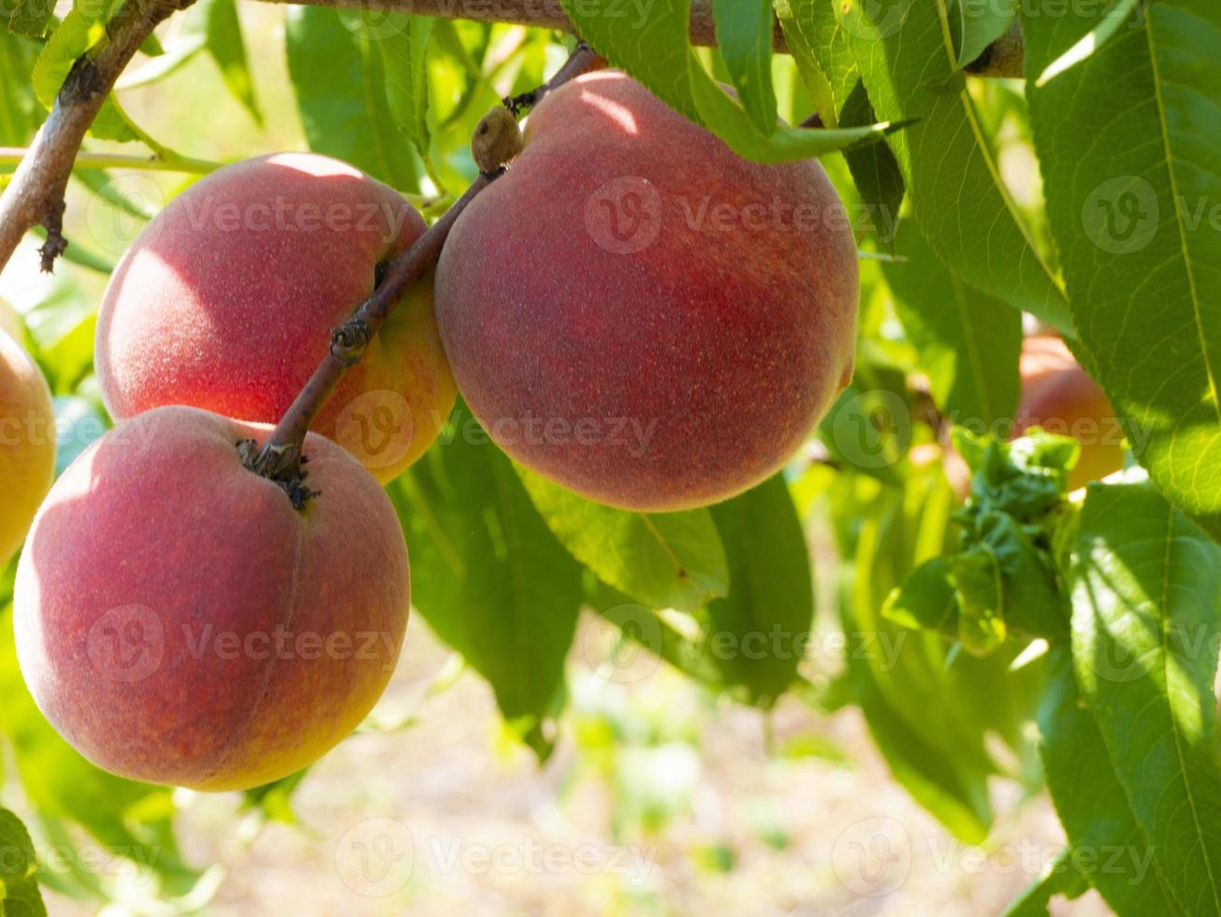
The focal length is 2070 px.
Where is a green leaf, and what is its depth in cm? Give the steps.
Position in the image: (908, 681)
Endpoints: (852, 501), (965, 840)
Apparent size = √((965 - 852)² + (840 - 501)²) = 357 px
Actual size ≈ 9.7 cm
Distance = focal length · actual size / apparent size = 2070 · 9.7 / 357 = 56.2 cm
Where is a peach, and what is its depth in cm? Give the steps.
Position in the image: (648, 301)
Endpoints: (499, 181), (806, 433)
Apparent size = √((806 - 499)² + (433 - 181)²) = 397 px
Actual size ≈ 6.7 cm
Distance = focal length · actual size / apparent size = 2070 · 6.7 / 397 = 34.9 cm
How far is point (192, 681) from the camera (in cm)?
33.2
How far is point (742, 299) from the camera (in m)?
0.35
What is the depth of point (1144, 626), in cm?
38.2
